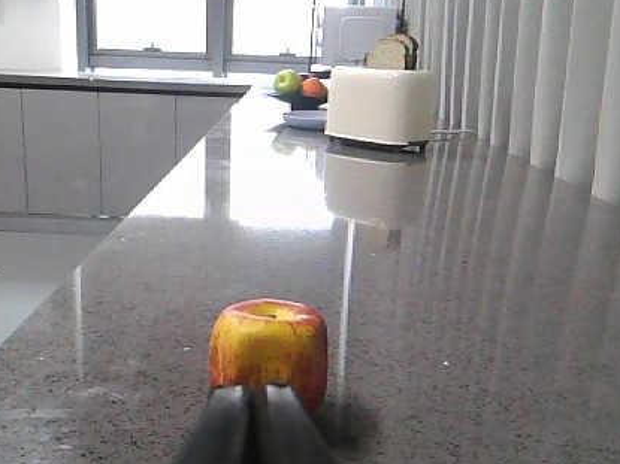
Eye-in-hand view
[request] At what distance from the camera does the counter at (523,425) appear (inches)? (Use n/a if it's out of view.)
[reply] about 17 in
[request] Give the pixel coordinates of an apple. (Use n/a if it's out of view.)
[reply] (269,351)
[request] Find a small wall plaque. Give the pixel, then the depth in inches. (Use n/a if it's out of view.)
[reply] n/a
